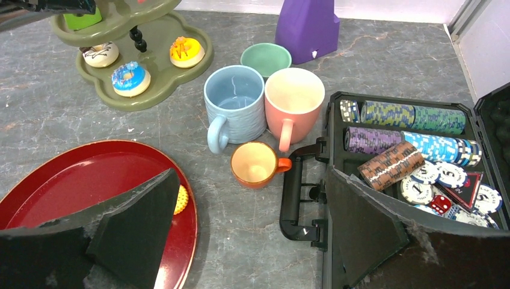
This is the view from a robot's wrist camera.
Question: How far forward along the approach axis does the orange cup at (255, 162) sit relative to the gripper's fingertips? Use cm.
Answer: approx. 12.6 centimeters

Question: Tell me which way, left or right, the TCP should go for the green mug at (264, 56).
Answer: right

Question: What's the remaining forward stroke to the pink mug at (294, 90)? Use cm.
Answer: approx. 22.0 centimeters

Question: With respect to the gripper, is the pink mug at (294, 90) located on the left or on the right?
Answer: right

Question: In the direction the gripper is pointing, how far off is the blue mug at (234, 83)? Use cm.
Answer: approx. 26.5 centimeters

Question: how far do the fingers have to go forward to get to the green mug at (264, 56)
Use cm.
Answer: approx. 34.7 centimeters

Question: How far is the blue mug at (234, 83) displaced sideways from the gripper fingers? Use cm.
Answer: 3.0 centimeters to the left

